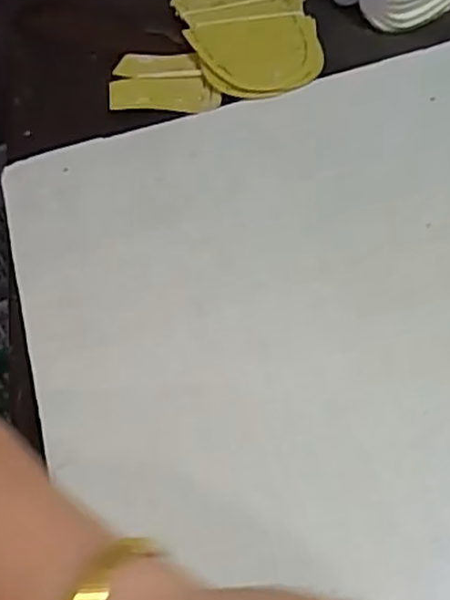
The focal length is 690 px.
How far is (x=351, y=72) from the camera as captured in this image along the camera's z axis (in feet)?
1.729

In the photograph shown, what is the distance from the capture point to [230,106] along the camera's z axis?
0.513 metres

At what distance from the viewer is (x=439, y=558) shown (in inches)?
10.32

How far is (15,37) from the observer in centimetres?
68.2

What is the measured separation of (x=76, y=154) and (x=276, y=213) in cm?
15.9

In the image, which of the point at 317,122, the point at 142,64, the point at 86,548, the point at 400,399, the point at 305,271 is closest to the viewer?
the point at 86,548

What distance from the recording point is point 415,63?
52.7cm

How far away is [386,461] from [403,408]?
1.28 inches

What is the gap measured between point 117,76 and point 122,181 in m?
0.123

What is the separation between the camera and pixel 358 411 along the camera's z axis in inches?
12.49

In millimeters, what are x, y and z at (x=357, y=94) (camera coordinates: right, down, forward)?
(97, -149, 509)

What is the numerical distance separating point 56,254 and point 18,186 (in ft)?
0.270

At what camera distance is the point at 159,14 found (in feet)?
2.004

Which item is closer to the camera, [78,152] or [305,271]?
[305,271]

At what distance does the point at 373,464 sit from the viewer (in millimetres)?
296

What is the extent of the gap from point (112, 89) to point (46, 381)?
276 millimetres

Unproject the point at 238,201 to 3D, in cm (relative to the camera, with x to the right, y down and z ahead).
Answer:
(0.9, -6.1, 43.6)

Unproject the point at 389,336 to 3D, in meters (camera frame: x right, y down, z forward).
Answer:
(0.085, 0.019, 0.352)

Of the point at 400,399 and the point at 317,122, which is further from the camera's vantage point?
the point at 317,122

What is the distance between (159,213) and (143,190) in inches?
1.10

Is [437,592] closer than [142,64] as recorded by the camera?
Yes

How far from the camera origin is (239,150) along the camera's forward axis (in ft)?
1.542

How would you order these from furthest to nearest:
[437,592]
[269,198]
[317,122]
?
1. [317,122]
2. [269,198]
3. [437,592]
